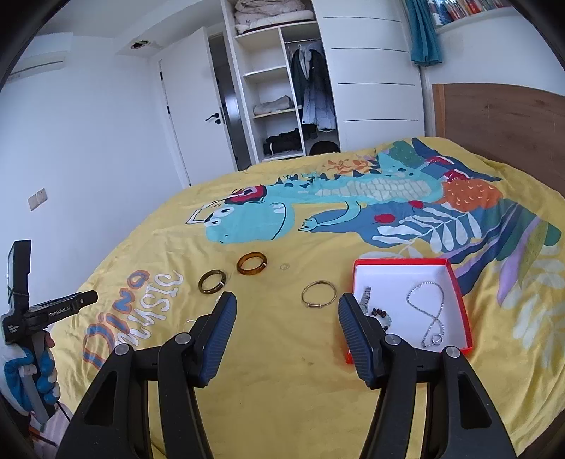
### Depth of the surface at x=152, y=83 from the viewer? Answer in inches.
It's roughly 66 in from the lens.

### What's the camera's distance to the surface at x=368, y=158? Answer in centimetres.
108 cm.

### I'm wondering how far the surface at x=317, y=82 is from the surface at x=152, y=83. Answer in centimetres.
That's roughly 196 cm.

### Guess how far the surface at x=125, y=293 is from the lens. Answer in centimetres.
Somewhere near 50 cm.

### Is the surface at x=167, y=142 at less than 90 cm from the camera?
No.

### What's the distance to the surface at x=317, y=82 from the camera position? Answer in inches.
The camera is 52 in from the surface at x=317, y=82.

